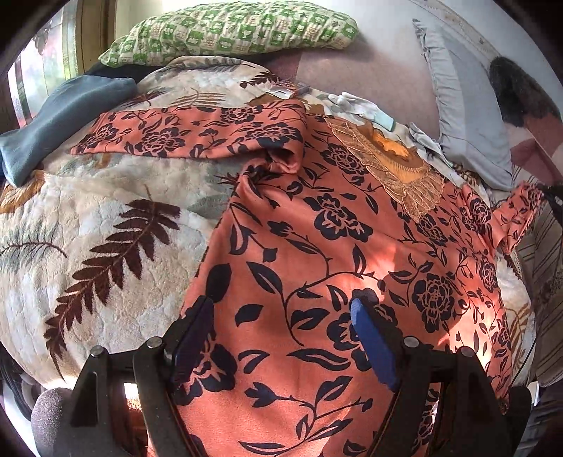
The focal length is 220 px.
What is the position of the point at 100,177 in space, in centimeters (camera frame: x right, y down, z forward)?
(-19.8, -7.0, 16.7)

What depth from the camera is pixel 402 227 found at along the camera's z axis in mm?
249

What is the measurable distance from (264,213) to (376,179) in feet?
0.630

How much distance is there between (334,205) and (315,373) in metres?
0.174

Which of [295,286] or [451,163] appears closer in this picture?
[295,286]

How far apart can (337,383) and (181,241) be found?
0.172 metres

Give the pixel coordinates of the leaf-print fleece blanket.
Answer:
[88, 224]

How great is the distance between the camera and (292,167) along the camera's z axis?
0.775 ft

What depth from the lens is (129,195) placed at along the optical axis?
0.554ft

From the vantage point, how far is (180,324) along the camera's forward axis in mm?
83

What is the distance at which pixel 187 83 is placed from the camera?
1.126 feet

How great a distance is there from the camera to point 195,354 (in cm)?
8.1

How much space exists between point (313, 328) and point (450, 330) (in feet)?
0.586

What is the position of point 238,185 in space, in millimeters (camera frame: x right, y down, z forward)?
(-43, -57, 209)

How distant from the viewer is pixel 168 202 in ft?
0.627

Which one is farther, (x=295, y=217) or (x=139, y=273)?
(x=295, y=217)

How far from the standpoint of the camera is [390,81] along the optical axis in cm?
40.8

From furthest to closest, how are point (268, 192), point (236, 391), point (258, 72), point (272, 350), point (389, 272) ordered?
point (258, 72) → point (268, 192) → point (389, 272) → point (272, 350) → point (236, 391)
